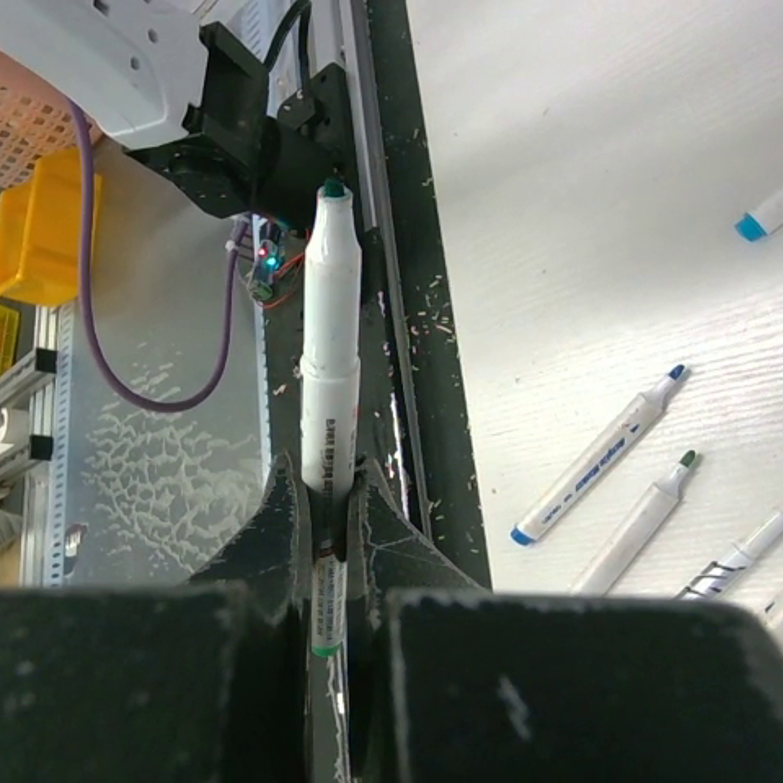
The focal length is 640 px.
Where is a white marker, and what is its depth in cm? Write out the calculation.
Position in the image: (645, 408)
Edges: (519, 542), (685, 367)
Size in pixels = sqrt((685 - 519)**2 + (542 - 367)**2) = 241 px
Real size ~ 11.1 cm
Distance = focal length * real size / size in pixels = 640 * 11.1 / 241 = 29.5 cm
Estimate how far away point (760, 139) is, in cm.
27.1
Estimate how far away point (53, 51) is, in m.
0.288
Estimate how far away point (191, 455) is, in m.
0.529
